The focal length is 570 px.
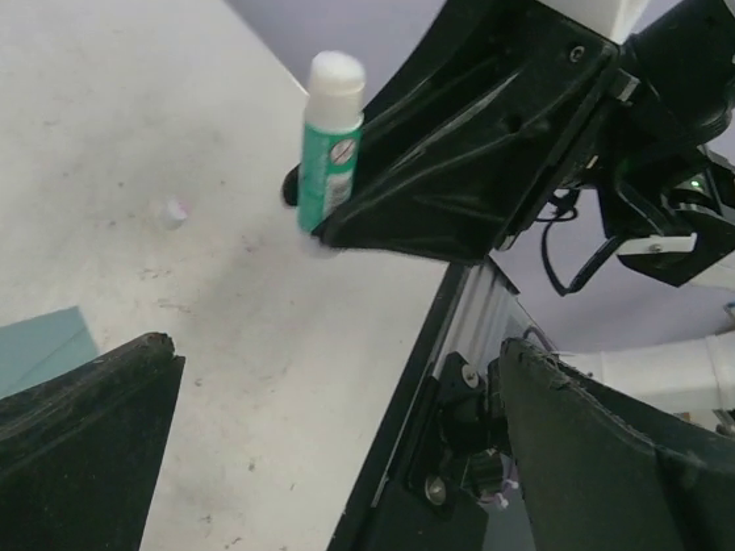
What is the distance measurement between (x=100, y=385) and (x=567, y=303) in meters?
0.828

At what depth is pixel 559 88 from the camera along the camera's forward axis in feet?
0.684

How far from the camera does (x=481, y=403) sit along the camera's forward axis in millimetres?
592

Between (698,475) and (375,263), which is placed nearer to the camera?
(698,475)

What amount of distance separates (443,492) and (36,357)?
40.9cm

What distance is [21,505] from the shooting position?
7.9cm

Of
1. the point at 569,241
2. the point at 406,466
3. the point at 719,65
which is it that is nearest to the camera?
the point at 719,65

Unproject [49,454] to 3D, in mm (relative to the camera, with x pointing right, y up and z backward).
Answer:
(-49, -28, -85)

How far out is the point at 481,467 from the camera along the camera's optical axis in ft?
2.026

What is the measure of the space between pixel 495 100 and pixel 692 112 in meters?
0.109

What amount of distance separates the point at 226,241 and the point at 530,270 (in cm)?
48.2

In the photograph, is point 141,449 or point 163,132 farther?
point 163,132

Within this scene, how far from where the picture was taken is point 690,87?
256 millimetres

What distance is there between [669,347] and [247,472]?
37.9 cm

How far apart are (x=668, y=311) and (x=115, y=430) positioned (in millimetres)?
842

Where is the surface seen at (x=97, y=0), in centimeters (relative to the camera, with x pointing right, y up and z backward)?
(-26.7, 27.2, -55.5)

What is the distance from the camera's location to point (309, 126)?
0.187 m

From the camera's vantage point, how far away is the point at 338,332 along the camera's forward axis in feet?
1.955

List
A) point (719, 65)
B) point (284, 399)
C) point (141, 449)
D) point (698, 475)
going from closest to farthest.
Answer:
point (698, 475)
point (141, 449)
point (719, 65)
point (284, 399)

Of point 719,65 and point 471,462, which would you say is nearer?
point 719,65

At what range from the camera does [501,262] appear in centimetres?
85.6

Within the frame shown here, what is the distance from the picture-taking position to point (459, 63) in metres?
0.234

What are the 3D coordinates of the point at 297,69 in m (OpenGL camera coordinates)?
(-0.094, 0.279, -0.768)
